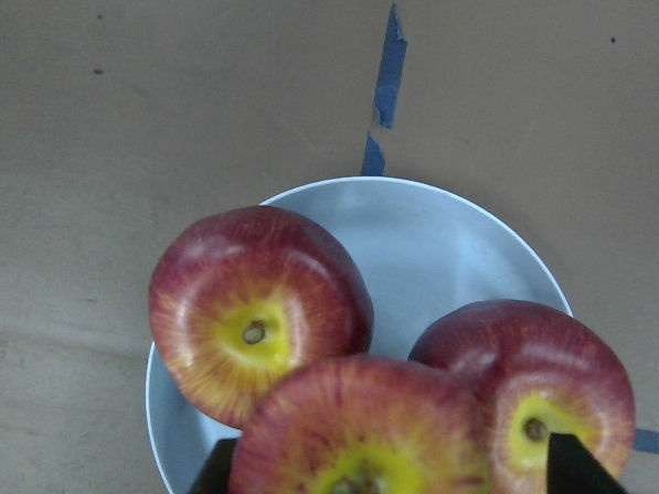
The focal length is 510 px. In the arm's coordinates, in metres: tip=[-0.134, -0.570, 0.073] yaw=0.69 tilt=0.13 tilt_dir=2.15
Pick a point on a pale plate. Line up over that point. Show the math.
Pale plate: pixel (431, 253)
Spot straight below the gripper: (381, 398)
Offset right in the image: about 0.024 m
Offset up in the image: about 0.065 m
Image right, in the arm's axes = (cos(yaw), sin(yaw)) = (cos(0.69), sin(0.69)) = (0.771, 0.637)
Image up, in the arm's axes = (-sin(yaw), cos(yaw)) = (-0.637, 0.771)
Move = offset right * image right + offset up * image up = 0.024 * (0.771, 0.637) + 0.065 * (-0.637, 0.771) = (-0.023, 0.065) m
Target = tip + move = (-0.134, -0.570) + (-0.023, 0.065) = (-0.157, -0.505) m
Distance to move = sqrt((-0.023)^2 + 0.065^2) = 0.069 m
Lined up before moving (within 0.02 m)? 0.069 >= 0.02, so no
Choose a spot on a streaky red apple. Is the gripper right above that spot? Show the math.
Streaky red apple: pixel (258, 294)
Spot straight below the gripper: (381, 398)
Offset right in the image: about -0.040 m
Offset up in the image: about 0.050 m
Image right, in the arm's axes = (cos(yaw), sin(yaw)) = (cos(0.69), sin(0.69)) = (0.771, 0.637)
Image up, in the arm's axes = (-sin(yaw), cos(yaw)) = (-0.637, 0.771)
Move = offset right * image right + offset up * image up = -0.040 * (0.771, 0.637) + 0.050 * (-0.637, 0.771) = (-0.063, 0.013) m
Target = tip + move = (-0.134, -0.570) + (-0.063, 0.013) = (-0.197, -0.557) m
Distance to move = sqrt((-0.063)^2 + 0.013^2) = 0.064 m
Lined up (within 0.02 m)? 0.064 >= 0.02, so no
